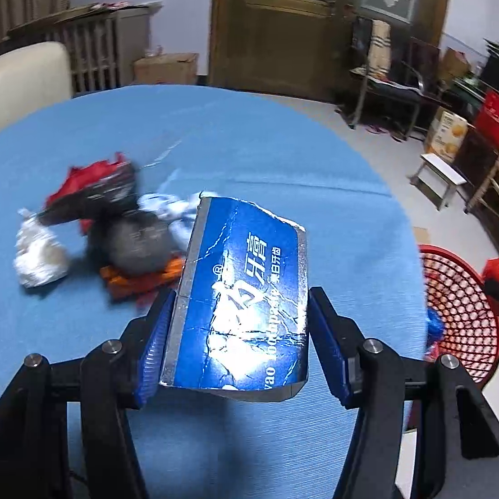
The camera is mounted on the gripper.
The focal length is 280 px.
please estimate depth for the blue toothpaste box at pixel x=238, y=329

9.8 centimeters.

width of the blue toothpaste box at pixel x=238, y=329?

Close to 5.3 centimeters.

